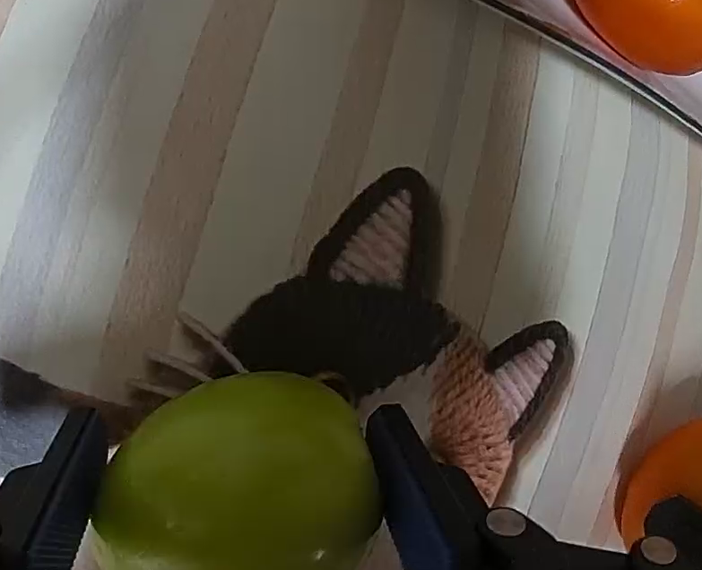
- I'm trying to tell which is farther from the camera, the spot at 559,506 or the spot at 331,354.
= spot at 559,506
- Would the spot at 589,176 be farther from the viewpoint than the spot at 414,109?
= yep
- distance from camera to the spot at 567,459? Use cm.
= 16.9
